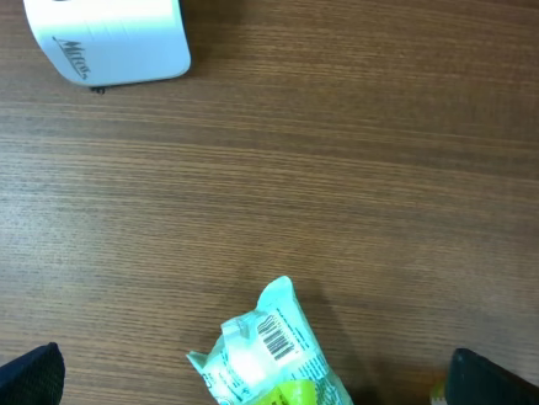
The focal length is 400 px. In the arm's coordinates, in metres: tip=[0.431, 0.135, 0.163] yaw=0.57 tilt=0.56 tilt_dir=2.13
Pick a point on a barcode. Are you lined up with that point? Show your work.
Barcode: at (273, 336)
Where the gripper would land: (253, 310)
Gap right in the image ≈ 0.011 m
Gap up in the image ≈ -0.012 m
Image right, in the arm's axes = (cos(yaw), sin(yaw)) = (cos(0.57), sin(0.57)) = (0.842, 0.540)
Image up, in the arm's axes = (-sin(yaw), cos(yaw)) = (-0.540, 0.842)
Move = gap right · image right + gap up · image up = 0.011 · (0.842, 0.540) + (-0.012) · (-0.540, 0.842) = (0.016, -0.004) m
New position = tip + move = (0.431, 0.135) + (0.016, -0.004) = (0.447, 0.131) m
Distance to move = √(0.016² + (-0.004)²) = 0.016 m
Lined up (within 0.02 m)? 0.016 < 0.02, so yes
